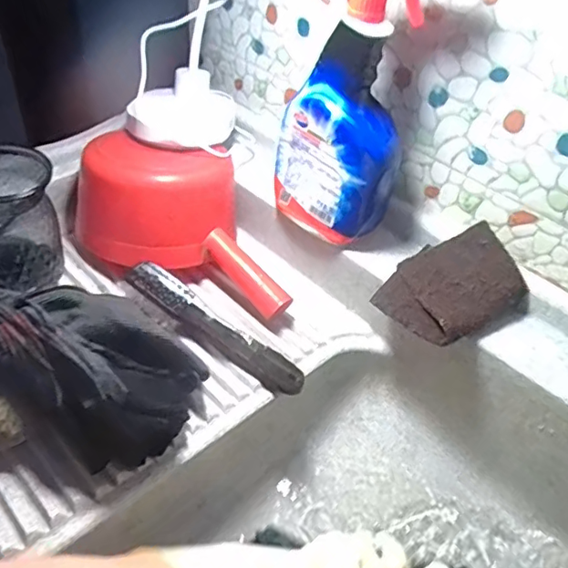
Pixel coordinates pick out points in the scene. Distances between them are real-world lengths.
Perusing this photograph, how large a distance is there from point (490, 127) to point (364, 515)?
0.39 metres

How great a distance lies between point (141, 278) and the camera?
1.794 ft

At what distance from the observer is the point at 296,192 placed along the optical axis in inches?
22.83

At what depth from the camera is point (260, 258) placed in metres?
0.66

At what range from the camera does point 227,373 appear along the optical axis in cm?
52.4

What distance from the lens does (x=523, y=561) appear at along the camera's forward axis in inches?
21.27

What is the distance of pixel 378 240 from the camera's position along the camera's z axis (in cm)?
61.2

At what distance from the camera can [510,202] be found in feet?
1.72

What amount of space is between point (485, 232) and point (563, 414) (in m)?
0.18

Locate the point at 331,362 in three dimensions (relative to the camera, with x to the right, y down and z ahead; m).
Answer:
(0.049, 0.082, 0.580)

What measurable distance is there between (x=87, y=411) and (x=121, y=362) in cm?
4.7

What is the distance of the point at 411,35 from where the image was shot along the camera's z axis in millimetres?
504

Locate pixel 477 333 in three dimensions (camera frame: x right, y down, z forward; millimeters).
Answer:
(175, 45, 514)

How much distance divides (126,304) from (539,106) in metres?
0.38

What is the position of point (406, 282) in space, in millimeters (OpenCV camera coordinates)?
(116, -2, 536)

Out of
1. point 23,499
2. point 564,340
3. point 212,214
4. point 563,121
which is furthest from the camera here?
point 212,214

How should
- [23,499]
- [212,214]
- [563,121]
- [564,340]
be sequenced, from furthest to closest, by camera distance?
1. [212,214]
2. [564,340]
3. [563,121]
4. [23,499]

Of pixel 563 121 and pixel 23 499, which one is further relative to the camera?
pixel 563 121

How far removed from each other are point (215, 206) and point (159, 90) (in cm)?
17.7

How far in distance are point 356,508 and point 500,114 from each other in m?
0.40

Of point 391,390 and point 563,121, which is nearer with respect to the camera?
point 563,121

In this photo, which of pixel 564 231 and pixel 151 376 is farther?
pixel 564 231

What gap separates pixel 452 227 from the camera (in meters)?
0.57
